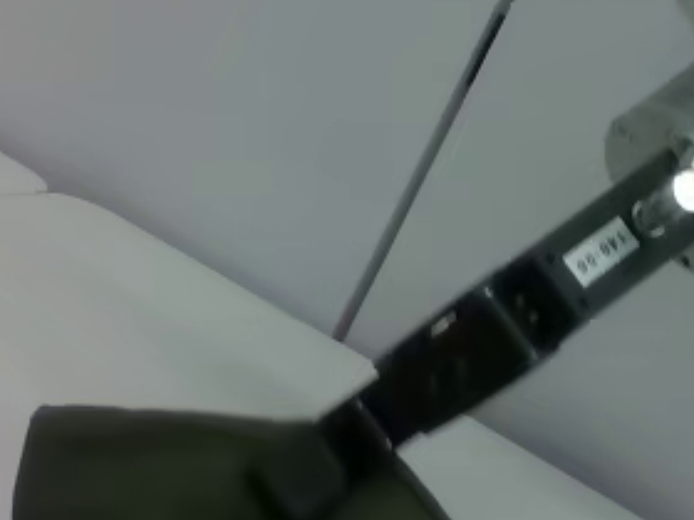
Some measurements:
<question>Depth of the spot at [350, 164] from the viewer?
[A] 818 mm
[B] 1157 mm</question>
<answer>[A]</answer>
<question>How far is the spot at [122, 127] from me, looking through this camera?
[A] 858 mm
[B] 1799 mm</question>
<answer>[A]</answer>
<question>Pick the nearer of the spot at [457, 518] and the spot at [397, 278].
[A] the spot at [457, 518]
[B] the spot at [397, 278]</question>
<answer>[A]</answer>
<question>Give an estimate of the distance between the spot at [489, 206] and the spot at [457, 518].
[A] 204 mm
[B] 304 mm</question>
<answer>[A]</answer>
